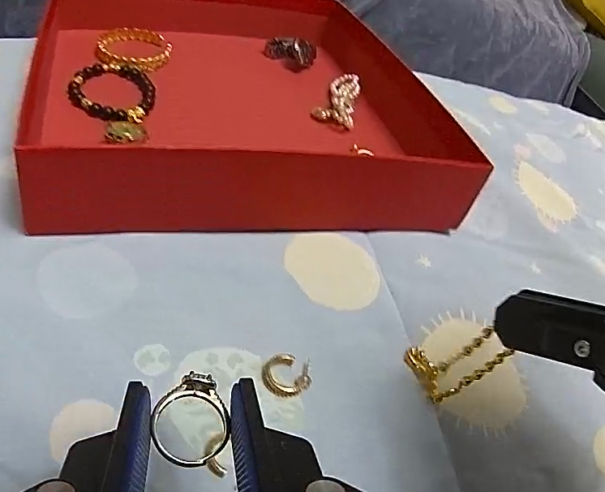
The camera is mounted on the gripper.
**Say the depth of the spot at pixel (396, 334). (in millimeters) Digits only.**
230

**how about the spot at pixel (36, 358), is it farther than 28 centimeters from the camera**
No.

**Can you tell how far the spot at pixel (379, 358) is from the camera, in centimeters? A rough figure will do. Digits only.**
22

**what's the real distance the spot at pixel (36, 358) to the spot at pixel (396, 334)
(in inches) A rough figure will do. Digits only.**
6

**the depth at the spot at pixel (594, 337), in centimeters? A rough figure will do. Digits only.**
14

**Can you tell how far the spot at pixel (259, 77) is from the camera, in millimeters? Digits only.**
363

